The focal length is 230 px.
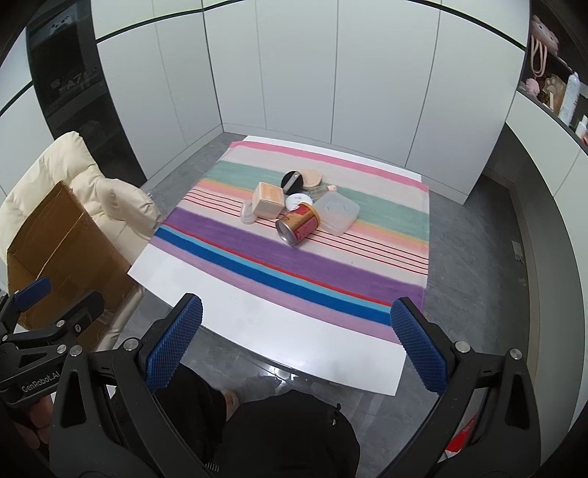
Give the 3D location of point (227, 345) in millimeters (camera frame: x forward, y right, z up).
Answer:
(711, -240, -405)

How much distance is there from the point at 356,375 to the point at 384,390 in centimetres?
5.4

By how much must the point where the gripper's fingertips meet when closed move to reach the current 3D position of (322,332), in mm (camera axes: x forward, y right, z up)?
(189, 40, -116)

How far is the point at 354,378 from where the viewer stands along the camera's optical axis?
0.891 ft

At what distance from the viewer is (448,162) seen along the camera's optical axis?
3.216ft

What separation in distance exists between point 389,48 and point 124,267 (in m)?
1.25

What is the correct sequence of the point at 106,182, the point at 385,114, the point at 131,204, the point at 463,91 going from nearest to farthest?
the point at 131,204
the point at 106,182
the point at 463,91
the point at 385,114

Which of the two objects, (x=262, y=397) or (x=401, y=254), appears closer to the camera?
(x=401, y=254)

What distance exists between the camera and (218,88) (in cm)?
132.2

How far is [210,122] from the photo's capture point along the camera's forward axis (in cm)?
146.2

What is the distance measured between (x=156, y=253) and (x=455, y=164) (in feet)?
4.44

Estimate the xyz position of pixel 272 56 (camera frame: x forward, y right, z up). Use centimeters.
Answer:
(99.5, -12.9, 99.5)

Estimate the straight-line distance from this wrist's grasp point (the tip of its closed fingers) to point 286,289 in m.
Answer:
0.24

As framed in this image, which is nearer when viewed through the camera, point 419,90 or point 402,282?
point 402,282

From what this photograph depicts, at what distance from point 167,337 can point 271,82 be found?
142.8cm

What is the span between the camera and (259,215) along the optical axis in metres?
0.46

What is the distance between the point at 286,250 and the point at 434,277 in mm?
785

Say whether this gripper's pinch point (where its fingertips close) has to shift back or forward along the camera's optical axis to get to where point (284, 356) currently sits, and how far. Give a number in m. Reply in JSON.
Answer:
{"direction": "forward", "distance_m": 0.168}

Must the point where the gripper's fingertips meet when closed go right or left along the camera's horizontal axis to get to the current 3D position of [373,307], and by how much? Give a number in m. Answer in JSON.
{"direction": "right", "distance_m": 0.127}

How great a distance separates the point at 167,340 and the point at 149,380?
1.9 centimetres

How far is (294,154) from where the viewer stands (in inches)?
23.47

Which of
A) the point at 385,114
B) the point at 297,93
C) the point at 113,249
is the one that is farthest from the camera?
the point at 297,93

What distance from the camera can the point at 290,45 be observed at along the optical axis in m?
0.91

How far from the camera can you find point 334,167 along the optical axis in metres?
0.56

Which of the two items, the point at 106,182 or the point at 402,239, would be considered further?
the point at 106,182

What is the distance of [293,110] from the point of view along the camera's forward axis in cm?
123.6

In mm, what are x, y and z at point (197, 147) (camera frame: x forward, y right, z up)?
(1464, -711, 613)
